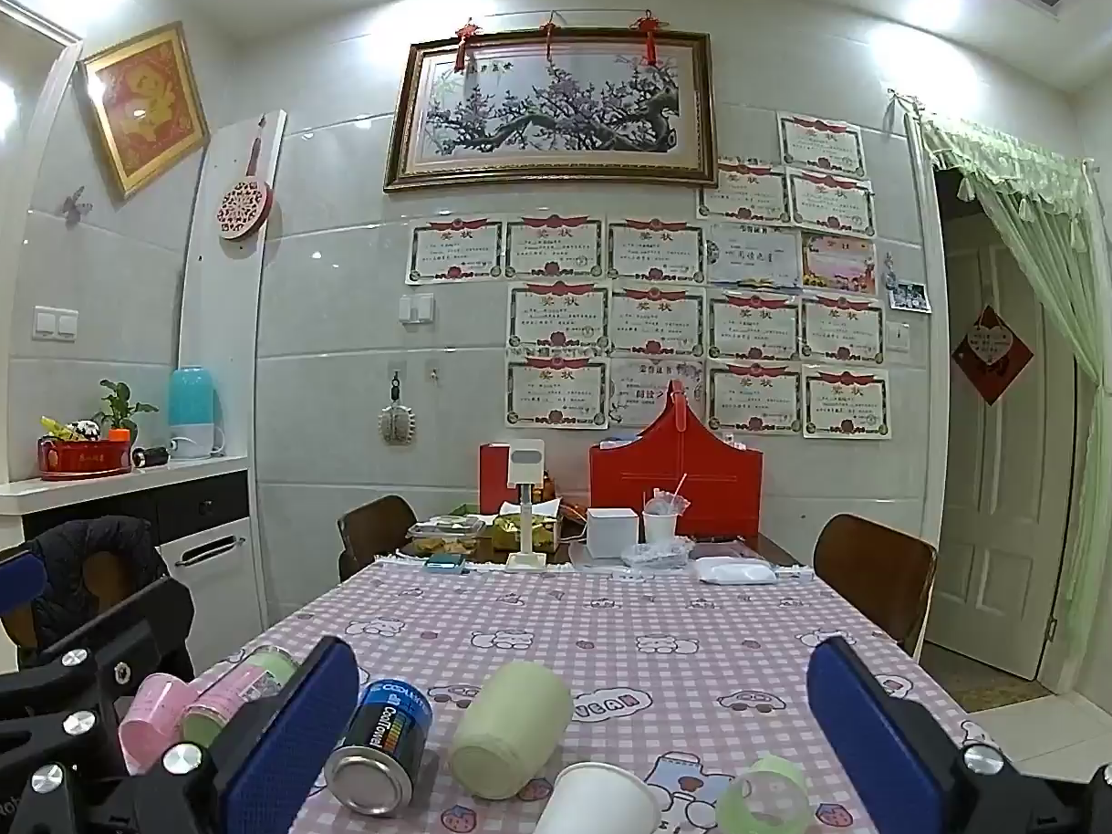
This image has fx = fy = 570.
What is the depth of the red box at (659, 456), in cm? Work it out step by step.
Physical span ≈ 41.5 cm
Edges: (589, 452), (761, 463)
Apparent span = √((761 − 589)² + (463 − 452)²) = 172 px
Distance = focal length × physical span / apparent span = 570 × 41.5 / 172 = 137.5 cm
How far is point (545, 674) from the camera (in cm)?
44.9
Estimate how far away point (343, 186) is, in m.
1.482
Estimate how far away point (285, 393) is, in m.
1.562
